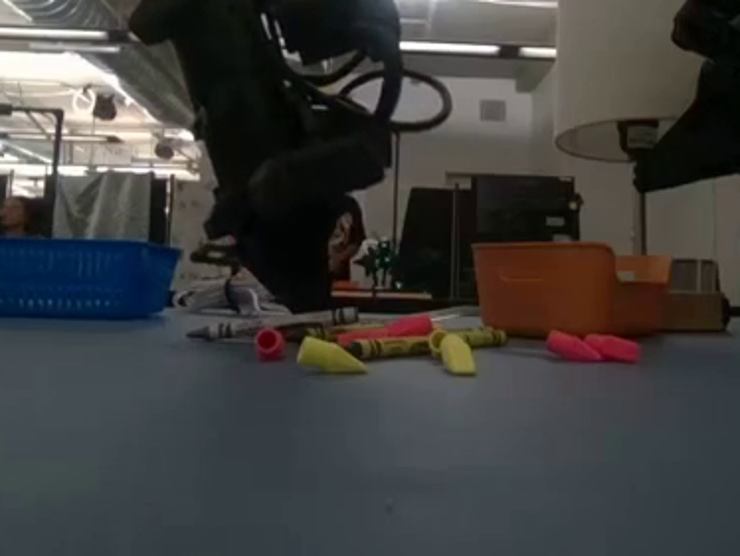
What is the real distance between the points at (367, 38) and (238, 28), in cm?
7.4
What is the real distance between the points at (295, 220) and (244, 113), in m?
0.067
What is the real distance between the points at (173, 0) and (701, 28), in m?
0.339
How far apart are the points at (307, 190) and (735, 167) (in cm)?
30.7
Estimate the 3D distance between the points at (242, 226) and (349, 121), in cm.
9.1
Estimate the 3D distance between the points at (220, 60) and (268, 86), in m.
0.029
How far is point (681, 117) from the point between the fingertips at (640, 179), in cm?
5.0
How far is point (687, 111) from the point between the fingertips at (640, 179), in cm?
5.5
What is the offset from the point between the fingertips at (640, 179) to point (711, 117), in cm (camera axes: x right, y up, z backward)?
3.1, 3.6, 3.5
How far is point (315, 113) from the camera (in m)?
0.388
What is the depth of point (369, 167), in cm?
31.7
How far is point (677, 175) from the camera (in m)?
0.446
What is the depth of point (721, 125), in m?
0.401
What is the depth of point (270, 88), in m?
0.371
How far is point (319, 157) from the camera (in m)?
0.307
